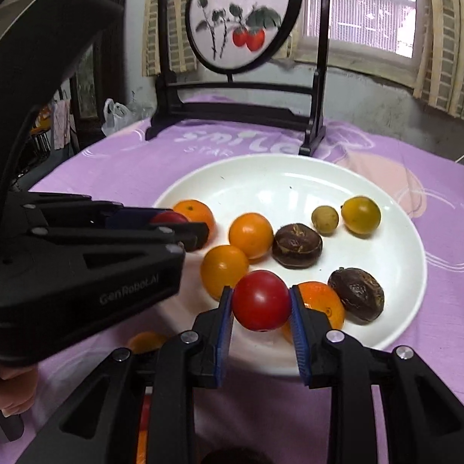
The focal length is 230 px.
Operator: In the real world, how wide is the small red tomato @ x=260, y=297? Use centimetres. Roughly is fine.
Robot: ~3 cm
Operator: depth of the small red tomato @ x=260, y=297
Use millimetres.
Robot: ~101 mm
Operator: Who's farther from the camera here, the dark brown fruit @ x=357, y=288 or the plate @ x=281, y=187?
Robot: the plate
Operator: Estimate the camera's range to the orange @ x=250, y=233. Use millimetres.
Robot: ~178 mm
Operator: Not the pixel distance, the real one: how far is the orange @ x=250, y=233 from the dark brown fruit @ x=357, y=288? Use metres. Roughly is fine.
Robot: ~0.09 m
